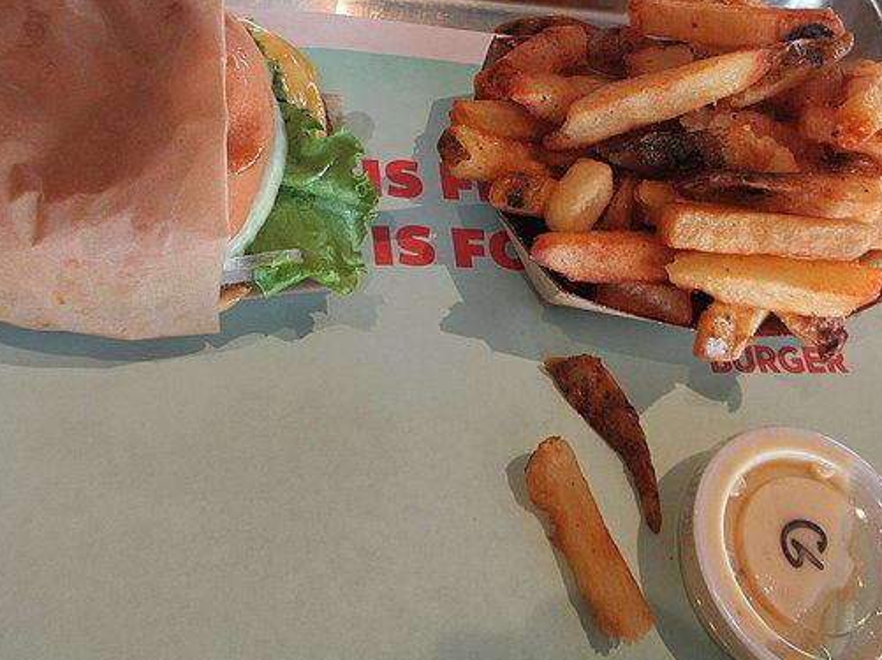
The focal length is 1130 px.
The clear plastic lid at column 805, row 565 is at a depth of 30.7 centimetres.
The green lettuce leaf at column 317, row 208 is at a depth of 32.4 centimetres.
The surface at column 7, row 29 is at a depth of 27.4 centimetres.
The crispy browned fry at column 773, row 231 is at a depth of 30.3 centimetres.
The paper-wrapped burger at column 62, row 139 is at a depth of 26.9 centimetres.
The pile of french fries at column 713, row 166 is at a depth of 31.9 centimetres.
